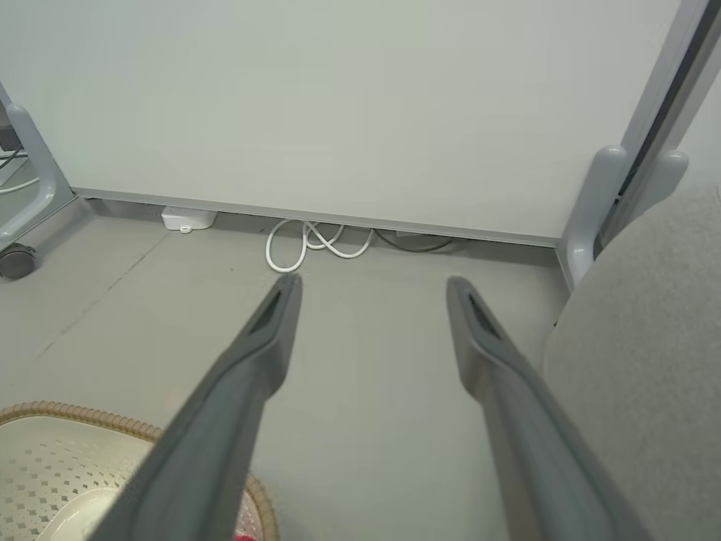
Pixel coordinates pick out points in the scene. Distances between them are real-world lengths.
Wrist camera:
(1) The point at column 565, row 195 to the point at column 441, row 518, how far? Reply in plain English.
Solution: In the real scene, the point at column 565, row 195 and the point at column 441, row 518 are separated by 464mm, point to point.
(2) How far from the point at column 243, row 104 is the point at column 526, row 285? Reply in plain English.
Solution: Measured in 3D, the distance from the point at column 526, row 285 to the point at column 243, row 104 is 541mm.
(3) Which has more distance from the camera: the point at column 243, row 104 or the point at column 428, row 62? Reply in plain English.
Solution: Of the two, the point at column 428, row 62 and the point at column 243, row 104, the farther is the point at column 243, row 104.
(4) ok so the point at column 297, row 466 and the point at column 526, row 285, which one is further away from the camera in this shot
Reply in plain English.
Solution: Of the two, the point at column 297, row 466 and the point at column 526, row 285, the farther is the point at column 526, row 285.
(5) From the camera, how far is the point at column 565, row 195? Reply in plain English.
Solution: The point at column 565, row 195 is at a depth of 537mm.
(6) In three-dimensional space, how far apart are the point at column 413, row 451 and the point at column 297, row 466? Reply in plain English.
Solution: The real-world distance between the point at column 413, row 451 and the point at column 297, row 466 is approximately 137mm.
